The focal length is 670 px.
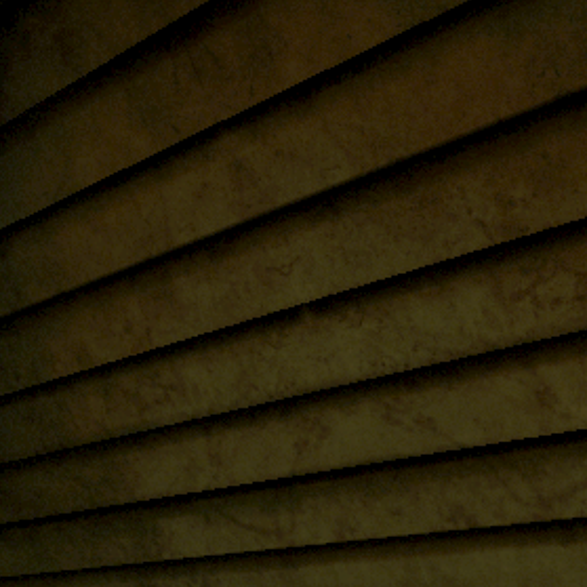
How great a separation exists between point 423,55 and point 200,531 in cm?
161

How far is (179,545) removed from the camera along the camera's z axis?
7.44ft

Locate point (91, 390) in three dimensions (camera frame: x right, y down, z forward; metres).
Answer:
(-0.66, 0.31, 2.13)

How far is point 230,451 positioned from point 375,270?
2.52 feet

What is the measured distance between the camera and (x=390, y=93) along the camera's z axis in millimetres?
1489

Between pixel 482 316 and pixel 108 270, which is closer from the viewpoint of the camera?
pixel 482 316

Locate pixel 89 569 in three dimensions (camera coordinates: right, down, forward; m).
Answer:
(-0.78, 1.05, 2.51)

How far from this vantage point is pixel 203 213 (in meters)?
1.74

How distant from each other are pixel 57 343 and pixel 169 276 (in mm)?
508

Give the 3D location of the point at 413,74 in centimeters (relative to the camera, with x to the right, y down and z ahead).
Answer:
(25, -47, 146)

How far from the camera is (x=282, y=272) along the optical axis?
5.70 ft

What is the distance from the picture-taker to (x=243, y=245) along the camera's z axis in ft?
5.75

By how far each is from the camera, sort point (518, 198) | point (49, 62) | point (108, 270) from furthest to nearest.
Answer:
point (108, 270), point (49, 62), point (518, 198)

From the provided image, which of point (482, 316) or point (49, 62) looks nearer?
point (482, 316)

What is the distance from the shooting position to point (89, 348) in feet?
6.74

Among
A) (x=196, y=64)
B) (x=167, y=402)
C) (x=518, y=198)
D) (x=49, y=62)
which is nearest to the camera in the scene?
(x=518, y=198)

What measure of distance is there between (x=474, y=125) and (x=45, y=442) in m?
1.74

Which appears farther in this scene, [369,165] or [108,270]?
[108,270]

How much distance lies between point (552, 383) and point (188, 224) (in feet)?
3.23

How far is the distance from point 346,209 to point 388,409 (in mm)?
552

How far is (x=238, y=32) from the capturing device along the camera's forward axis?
154cm

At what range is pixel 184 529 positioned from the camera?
2235 mm

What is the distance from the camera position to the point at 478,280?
1.59 m
